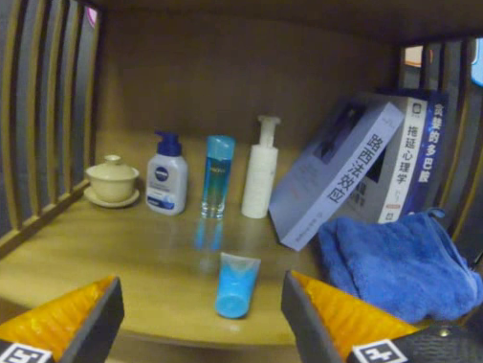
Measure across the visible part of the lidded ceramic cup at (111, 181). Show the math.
True span ≈ 7.6 cm
Edges: (88, 181), (137, 181)
Span in the image = 137 - 88 = 49 px
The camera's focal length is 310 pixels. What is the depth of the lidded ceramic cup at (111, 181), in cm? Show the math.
Depth = focal length · true span / span in the image = 310 · 7.6 / 49 = 48.1 cm
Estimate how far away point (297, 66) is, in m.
0.493
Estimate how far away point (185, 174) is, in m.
0.466
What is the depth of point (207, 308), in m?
0.269
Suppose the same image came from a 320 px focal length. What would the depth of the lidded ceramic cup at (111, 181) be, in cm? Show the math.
Depth = focal length · true span / span in the image = 320 · 7.6 / 49 = 49.6 cm
